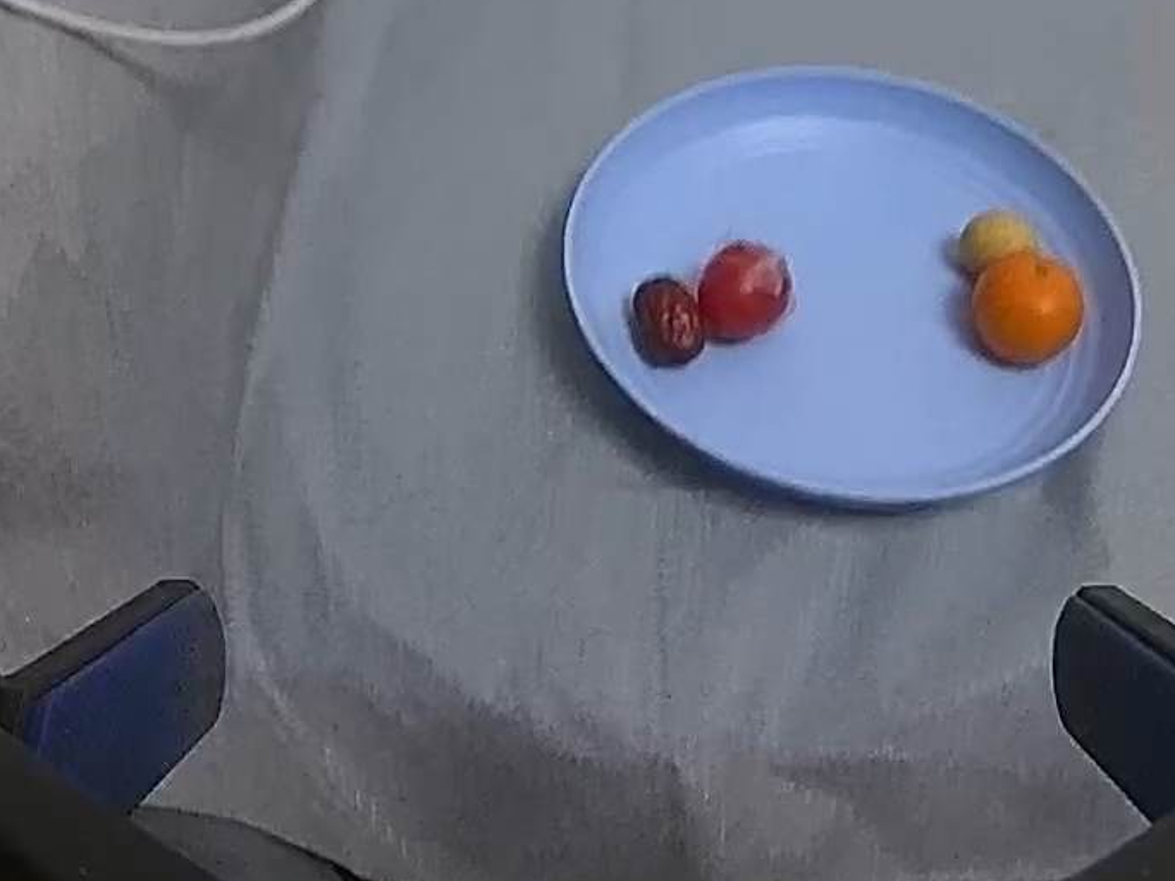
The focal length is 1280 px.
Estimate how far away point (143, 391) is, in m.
0.32
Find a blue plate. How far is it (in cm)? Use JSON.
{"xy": [824, 155], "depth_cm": 48.5}
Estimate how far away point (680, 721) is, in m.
0.35
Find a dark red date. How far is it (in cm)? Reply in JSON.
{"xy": [664, 324], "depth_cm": 41.5}
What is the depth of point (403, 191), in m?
0.48
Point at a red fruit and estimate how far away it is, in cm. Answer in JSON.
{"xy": [747, 289], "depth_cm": 41.7}
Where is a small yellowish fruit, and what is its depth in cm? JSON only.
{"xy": [991, 241], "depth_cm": 44.1}
